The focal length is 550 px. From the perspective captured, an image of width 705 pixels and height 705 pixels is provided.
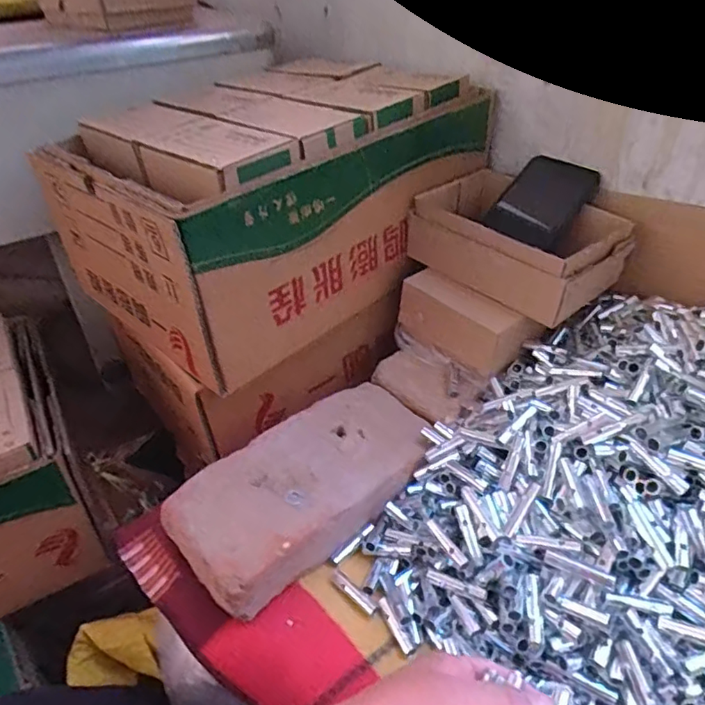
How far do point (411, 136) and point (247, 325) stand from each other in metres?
0.236

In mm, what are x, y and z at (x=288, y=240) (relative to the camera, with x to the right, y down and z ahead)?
(-54, -95, 460)

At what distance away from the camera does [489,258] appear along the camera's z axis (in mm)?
509

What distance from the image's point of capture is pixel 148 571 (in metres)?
0.456

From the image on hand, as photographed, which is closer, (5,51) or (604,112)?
(604,112)

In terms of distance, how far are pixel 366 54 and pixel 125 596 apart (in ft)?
2.549

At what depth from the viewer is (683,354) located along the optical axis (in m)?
0.435

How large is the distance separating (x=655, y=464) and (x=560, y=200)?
302 mm

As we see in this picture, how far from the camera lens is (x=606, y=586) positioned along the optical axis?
352 millimetres

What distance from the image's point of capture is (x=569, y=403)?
44.3 cm

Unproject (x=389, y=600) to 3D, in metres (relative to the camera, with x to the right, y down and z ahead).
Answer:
(0.027, 0.185, 0.408)

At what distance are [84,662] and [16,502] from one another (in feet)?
0.686

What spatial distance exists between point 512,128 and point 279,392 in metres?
0.389

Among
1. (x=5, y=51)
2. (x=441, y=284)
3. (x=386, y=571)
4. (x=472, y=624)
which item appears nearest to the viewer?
(x=472, y=624)

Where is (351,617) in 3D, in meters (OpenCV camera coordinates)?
(-0.001, 0.198, 0.408)

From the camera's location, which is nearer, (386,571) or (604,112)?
(386,571)

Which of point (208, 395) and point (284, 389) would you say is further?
point (284, 389)

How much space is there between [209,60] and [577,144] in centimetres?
47.4

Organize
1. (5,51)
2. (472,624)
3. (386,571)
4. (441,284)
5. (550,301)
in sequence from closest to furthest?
(472,624), (386,571), (550,301), (441,284), (5,51)

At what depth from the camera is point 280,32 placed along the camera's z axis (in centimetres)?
82.6

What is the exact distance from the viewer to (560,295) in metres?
0.474

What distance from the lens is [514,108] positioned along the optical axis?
59.7 cm

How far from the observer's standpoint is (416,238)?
0.574 metres
